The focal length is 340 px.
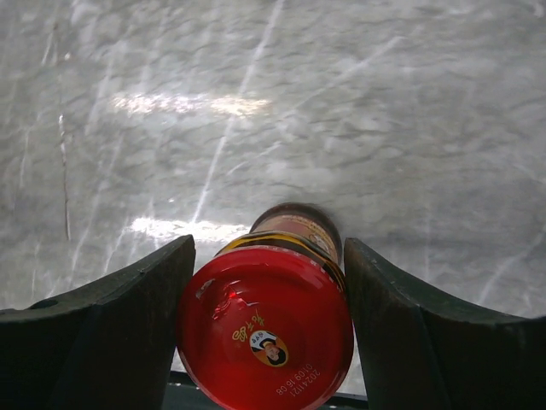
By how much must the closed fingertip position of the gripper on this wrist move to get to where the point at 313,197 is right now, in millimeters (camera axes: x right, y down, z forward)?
(30, -23, 95)

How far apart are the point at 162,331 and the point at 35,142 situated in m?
0.248

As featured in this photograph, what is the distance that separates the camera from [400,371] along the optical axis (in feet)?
0.247

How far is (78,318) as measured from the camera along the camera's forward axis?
0.065 m

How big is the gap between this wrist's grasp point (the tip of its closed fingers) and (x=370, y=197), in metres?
0.116

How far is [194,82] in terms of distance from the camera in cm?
24.5

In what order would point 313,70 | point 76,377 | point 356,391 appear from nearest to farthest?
1. point 76,377
2. point 313,70
3. point 356,391

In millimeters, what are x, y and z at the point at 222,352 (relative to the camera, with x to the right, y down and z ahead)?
(-20, 53, 118)

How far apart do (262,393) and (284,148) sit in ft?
0.541

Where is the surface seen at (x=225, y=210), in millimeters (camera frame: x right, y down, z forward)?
(-41, 5, 256)

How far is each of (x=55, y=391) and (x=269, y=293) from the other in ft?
0.211

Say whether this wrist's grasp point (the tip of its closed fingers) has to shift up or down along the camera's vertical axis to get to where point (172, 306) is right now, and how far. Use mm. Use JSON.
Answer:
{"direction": "down", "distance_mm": 18}

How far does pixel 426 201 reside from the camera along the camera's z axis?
0.765ft

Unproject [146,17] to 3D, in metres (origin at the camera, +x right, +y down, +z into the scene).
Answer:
(-0.098, -0.136, 0.244)

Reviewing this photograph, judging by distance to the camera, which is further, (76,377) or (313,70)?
(313,70)

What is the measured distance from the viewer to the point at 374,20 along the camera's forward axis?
0.727ft

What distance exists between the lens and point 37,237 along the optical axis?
0.935ft

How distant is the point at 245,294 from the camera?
11.5cm

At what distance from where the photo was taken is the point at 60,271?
0.287 metres

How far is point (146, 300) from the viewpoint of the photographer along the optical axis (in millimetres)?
96

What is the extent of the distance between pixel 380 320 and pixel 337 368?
3.5 cm

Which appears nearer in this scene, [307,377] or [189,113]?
[307,377]

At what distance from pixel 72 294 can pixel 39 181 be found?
24.6cm

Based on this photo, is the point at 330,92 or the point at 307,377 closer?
the point at 307,377

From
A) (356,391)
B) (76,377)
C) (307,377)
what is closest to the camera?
(76,377)

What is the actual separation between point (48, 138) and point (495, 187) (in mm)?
340

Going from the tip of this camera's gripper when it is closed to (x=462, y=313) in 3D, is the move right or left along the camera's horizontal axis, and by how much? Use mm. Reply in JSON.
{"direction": "right", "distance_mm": 41}
